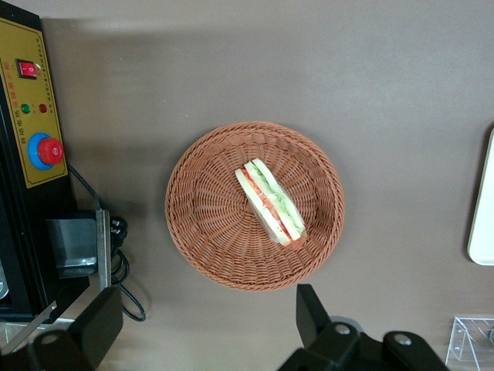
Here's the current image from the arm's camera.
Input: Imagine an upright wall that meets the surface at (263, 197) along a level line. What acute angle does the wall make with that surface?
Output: roughly 45°
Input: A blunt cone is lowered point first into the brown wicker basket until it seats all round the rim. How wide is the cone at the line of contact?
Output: roughly 10.8 inches
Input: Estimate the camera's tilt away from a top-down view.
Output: roughly 16°
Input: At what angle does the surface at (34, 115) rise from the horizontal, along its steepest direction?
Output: roughly 89°
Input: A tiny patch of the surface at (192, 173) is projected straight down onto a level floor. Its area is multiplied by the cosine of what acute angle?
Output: roughly 59°
